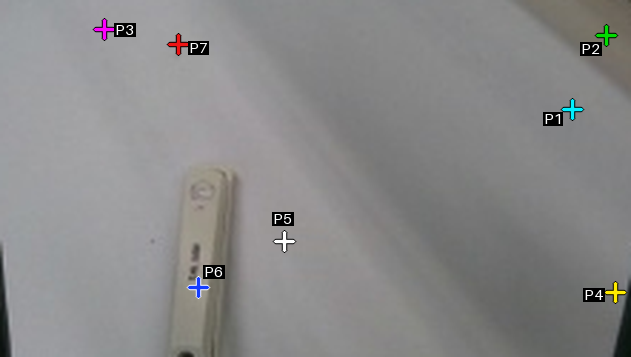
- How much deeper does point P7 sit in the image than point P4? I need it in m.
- 0.046 m.
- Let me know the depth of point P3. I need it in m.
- 0.225 m.
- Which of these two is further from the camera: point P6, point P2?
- Point P2.
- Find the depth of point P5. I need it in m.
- 0.180 m.
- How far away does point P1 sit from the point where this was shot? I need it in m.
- 0.209 m.
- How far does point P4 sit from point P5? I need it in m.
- 0.091 m.
